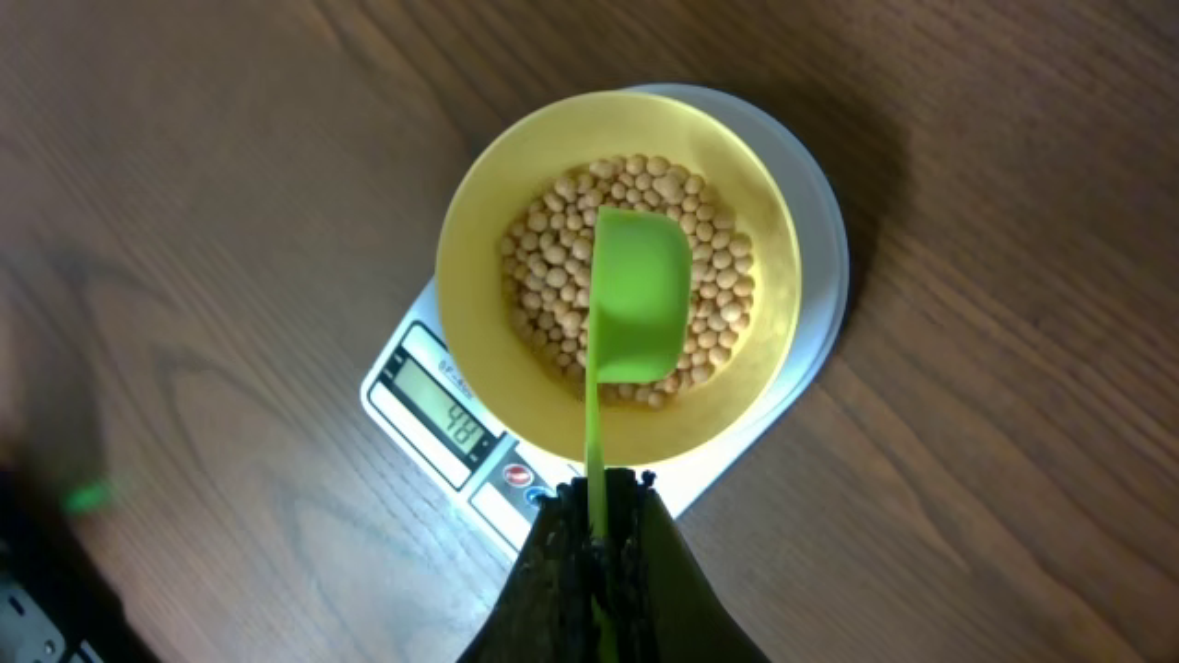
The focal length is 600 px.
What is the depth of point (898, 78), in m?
0.235
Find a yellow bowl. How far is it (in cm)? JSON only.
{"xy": [599, 126], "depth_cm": 20.1}
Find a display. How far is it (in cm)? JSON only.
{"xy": [448, 415], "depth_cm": 28.6}
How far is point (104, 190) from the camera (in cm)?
35.9
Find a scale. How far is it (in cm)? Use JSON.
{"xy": [485, 466], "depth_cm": 28.1}
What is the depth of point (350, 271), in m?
0.315
